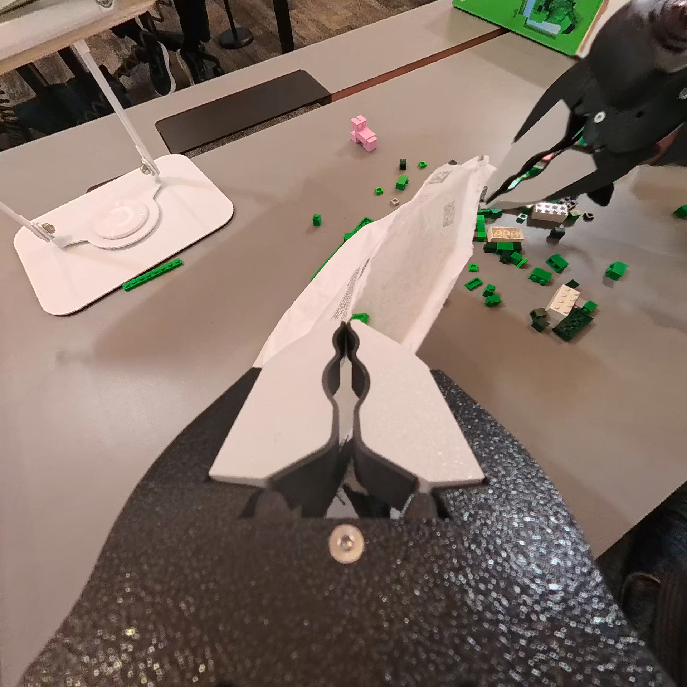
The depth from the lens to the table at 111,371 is 26.9 centimeters.
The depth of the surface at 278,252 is 32.0 centimeters.
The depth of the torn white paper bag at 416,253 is 13.6 centimeters.
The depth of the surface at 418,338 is 13.2 centimeters.
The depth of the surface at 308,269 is 30.9 centimeters.
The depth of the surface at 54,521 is 22.0 centimeters.
